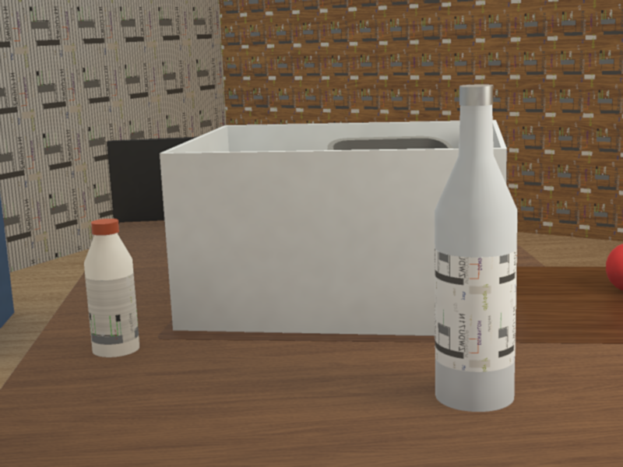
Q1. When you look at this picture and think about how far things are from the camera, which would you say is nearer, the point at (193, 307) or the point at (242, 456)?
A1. the point at (242, 456)

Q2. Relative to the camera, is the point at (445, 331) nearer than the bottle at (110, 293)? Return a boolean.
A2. true

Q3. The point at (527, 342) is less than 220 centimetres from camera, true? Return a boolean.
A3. true

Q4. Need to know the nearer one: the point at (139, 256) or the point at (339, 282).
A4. the point at (339, 282)

